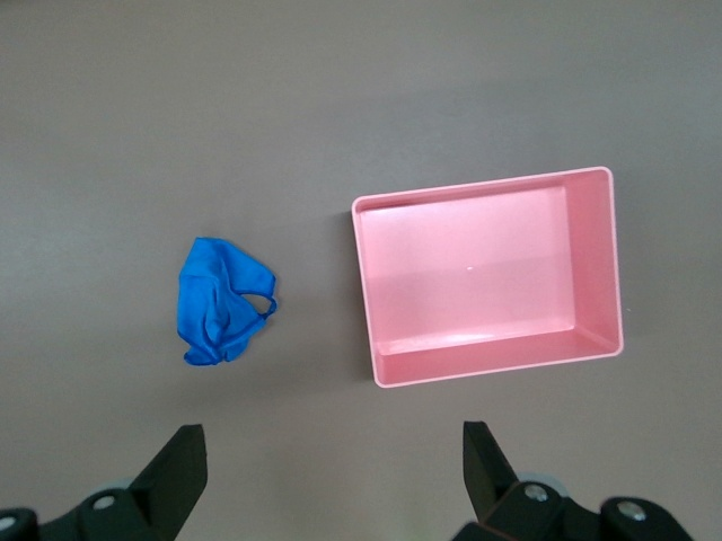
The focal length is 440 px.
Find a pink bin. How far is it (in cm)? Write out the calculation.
Pixel: (490, 276)
Edge pixels: (363, 293), (616, 261)
Apparent span = sqrt((616 - 363)^2 + (293 - 261)^2) = 255 px
True span ≈ 33.4 cm
Depth = focal length * true span / apparent span = 440 * 33.4 / 255 = 57.6 cm
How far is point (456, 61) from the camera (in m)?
0.600
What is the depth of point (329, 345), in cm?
64.1
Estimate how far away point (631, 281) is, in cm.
64.0
